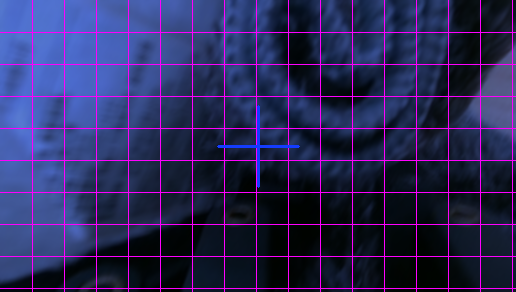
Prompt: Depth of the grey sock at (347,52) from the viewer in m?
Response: 0.069 metres

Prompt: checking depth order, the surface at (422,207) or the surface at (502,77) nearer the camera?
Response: the surface at (422,207)

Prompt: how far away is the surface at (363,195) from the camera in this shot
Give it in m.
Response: 0.077 metres

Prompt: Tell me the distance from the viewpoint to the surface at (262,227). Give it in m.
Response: 0.069 metres

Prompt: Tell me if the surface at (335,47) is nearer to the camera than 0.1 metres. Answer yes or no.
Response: yes

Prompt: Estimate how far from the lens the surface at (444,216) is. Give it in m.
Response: 0.068 metres

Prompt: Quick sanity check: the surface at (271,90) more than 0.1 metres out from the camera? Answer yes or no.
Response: no

